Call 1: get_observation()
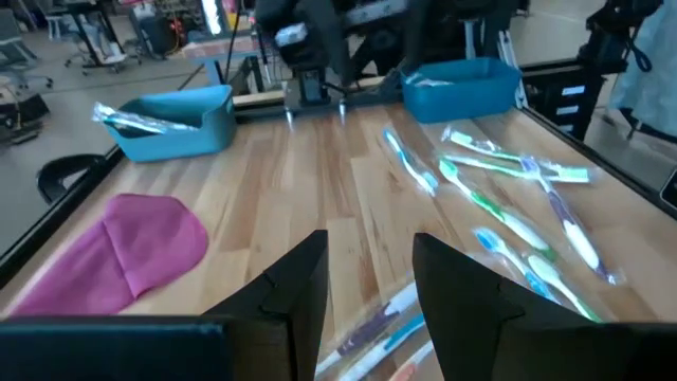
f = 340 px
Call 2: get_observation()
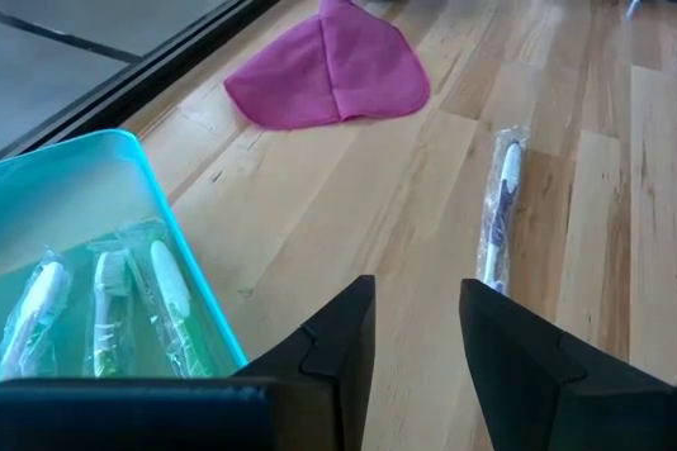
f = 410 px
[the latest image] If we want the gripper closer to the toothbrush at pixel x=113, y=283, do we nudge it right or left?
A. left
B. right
A
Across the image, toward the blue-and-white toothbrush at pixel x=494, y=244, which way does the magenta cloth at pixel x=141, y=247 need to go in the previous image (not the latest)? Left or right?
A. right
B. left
A
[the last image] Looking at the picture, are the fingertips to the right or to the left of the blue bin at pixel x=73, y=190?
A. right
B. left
A
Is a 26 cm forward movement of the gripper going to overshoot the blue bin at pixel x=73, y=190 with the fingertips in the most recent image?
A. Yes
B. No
A
